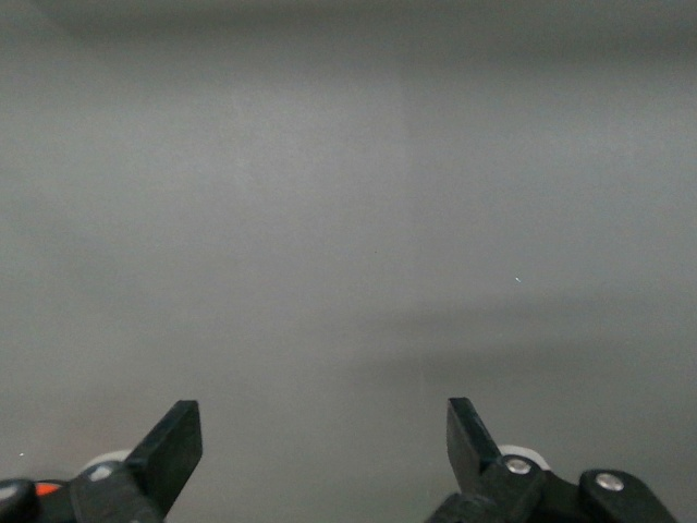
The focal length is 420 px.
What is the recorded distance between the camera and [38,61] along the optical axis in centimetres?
52.0

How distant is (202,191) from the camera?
541mm

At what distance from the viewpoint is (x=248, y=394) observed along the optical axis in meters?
0.575

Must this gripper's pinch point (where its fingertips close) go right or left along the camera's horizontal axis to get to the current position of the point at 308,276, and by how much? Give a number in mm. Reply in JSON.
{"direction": "left", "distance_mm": 46}

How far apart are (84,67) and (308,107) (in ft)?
0.930

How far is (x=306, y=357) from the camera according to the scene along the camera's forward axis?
56.9cm

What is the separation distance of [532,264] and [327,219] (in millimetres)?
275

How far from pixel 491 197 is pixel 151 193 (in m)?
0.438

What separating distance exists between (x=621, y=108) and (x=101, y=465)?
638mm

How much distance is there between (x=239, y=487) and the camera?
594 millimetres

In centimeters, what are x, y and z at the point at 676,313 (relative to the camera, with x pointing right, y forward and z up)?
(43.8, 56.3, -6.3)

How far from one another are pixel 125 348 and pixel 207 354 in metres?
0.111

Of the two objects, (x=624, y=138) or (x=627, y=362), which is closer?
(x=624, y=138)

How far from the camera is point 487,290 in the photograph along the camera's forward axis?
55.9 cm

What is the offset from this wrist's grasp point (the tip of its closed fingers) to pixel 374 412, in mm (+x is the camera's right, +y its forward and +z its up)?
(41, 415, -139)

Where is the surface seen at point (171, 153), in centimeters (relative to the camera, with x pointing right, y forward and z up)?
(-23.0, 53.5, 14.4)

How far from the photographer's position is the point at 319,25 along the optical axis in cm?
51.7

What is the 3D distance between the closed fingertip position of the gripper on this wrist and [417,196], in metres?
0.419

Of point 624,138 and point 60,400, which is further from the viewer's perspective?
point 60,400

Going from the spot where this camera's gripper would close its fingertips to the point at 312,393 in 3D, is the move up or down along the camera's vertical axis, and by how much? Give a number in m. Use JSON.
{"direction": "down", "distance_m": 0.112}

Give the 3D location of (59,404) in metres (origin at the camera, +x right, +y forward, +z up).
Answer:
(-0.403, 0.576, -0.191)

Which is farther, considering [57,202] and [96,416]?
[96,416]

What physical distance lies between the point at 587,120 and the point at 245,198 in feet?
1.469

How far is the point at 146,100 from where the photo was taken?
0.527 meters

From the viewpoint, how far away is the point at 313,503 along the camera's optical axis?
0.598 m
